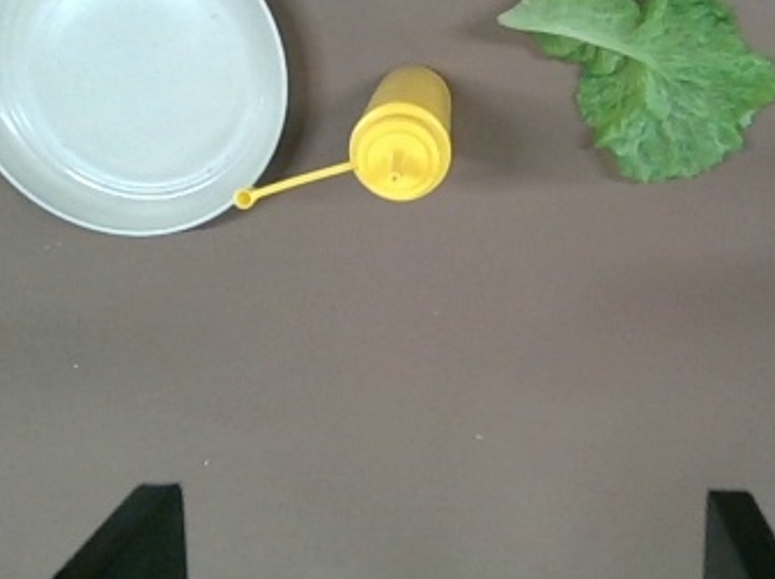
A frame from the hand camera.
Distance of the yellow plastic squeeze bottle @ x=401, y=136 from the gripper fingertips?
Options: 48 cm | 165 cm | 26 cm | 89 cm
26 cm
